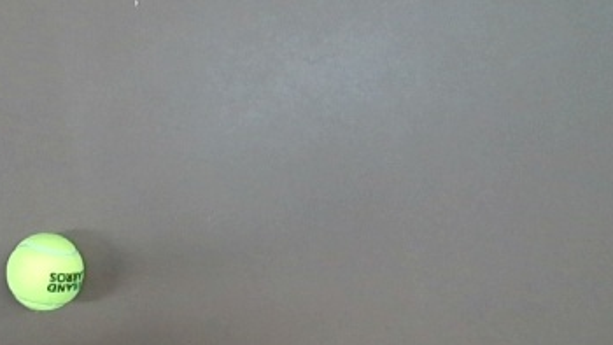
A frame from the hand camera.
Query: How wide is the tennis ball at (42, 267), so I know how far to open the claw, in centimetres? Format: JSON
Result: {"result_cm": 6.5}
